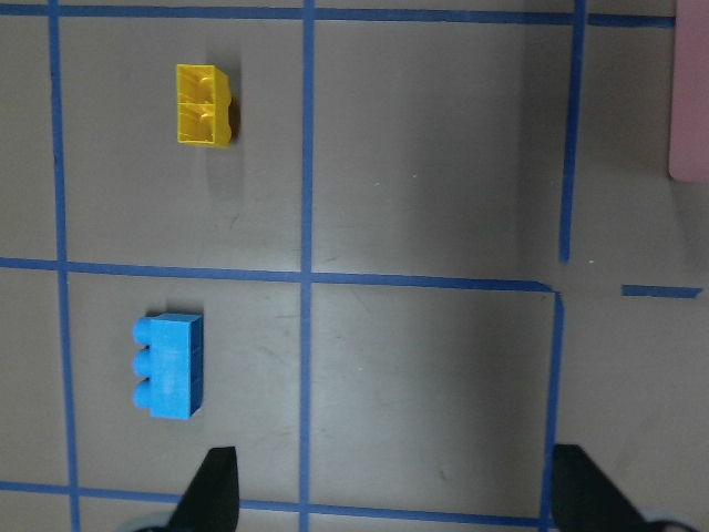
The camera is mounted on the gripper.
To separate the yellow block located at column 203, row 83 from the gripper, is it good advice to move the yellow block located at column 203, row 83 toward the camera image's left?
A) no B) yes
B

Suppose a hand presses on the camera-view right side of the blue block located at column 168, row 365 and shoves it sideways; will the blue block located at column 168, row 365 go away from the gripper or toward the gripper?
A) away from the gripper B) toward the gripper
A

Suppose the blue block located at column 168, row 365 is slid to the left in the camera's view while the gripper stays still. Relative to the gripper, is the blue block located at column 168, row 365 moving toward it or away from it?
A) away from it B) toward it
A

